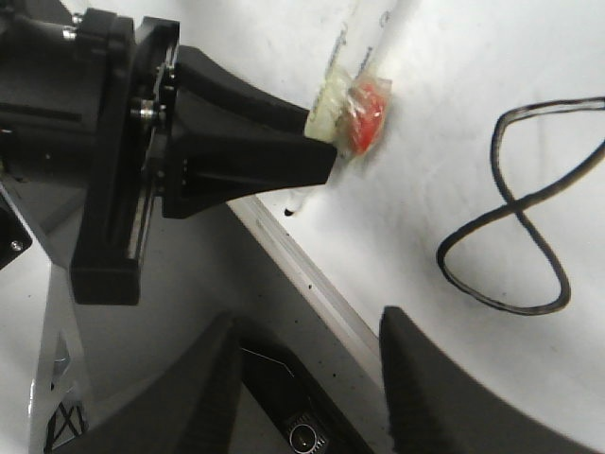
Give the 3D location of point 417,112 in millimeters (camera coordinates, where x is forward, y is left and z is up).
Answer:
(195, -47, 44)

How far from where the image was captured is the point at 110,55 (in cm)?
16.1

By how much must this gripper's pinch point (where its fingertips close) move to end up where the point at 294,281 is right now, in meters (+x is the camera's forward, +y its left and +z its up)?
(0.151, 0.008, -0.005)

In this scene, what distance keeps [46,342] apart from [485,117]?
1.375 ft

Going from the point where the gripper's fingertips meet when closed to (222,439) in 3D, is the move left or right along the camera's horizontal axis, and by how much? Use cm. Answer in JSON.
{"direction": "left", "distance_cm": 1.7}

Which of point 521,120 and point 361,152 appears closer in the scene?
point 521,120

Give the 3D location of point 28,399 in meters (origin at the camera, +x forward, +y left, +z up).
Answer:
(0.427, 0.254, -0.167)

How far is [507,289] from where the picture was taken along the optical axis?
189 millimetres

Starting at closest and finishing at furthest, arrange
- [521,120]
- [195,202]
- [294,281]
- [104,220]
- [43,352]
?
[104,220] < [521,120] < [195,202] < [294,281] < [43,352]

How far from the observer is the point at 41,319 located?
0.411 metres

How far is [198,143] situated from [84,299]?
0.067 meters

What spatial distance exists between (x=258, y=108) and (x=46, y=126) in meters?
0.083

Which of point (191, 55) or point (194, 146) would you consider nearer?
point (194, 146)

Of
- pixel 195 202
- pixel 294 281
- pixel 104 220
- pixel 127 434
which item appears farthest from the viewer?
pixel 294 281

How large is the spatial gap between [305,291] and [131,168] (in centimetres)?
13.2

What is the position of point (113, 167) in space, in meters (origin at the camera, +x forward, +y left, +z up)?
(0.148, 0.061, 0.016)

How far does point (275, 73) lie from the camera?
24.5 cm

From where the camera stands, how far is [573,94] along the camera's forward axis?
0.156m

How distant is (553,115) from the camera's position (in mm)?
162

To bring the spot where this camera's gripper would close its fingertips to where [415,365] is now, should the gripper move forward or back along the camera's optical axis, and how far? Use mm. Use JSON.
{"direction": "back", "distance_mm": 34}

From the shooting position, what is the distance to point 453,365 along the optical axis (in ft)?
0.270

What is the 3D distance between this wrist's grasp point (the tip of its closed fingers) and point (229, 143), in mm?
94

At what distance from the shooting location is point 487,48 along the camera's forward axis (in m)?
0.171

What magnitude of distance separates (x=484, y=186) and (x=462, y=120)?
0.028 meters

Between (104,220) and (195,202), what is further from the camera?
(195,202)

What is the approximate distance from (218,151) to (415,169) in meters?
0.085

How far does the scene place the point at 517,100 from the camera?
0.552 ft
